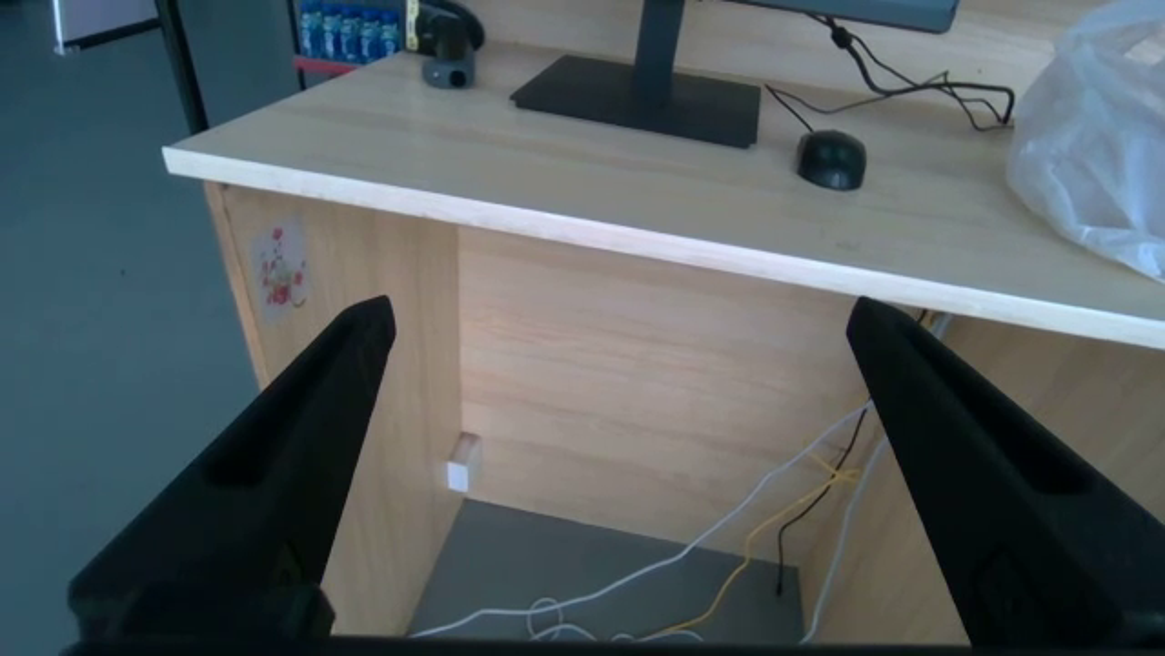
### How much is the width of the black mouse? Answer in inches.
approximately 2 inches

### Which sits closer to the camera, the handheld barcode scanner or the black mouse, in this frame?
the black mouse

